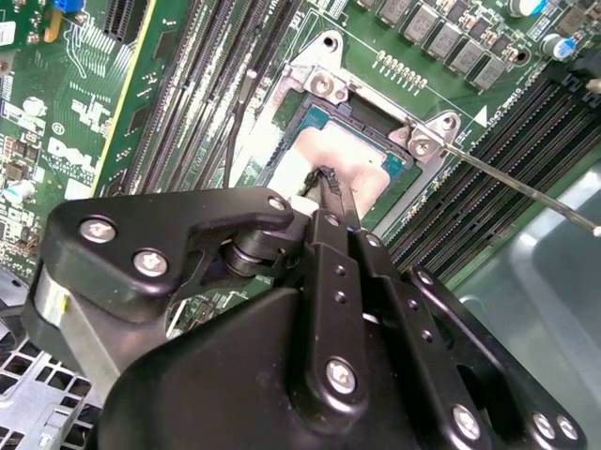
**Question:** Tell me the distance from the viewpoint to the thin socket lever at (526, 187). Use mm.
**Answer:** 107 millimetres

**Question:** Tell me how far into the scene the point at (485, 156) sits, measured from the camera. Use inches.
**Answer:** 6.0 inches

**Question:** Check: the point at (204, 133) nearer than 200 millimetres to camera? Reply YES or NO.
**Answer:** YES

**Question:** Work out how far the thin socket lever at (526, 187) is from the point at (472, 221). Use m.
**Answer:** 0.064 metres

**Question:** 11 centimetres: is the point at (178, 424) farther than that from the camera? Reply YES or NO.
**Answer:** NO

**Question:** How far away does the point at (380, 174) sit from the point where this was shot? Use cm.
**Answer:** 15.4 centimetres

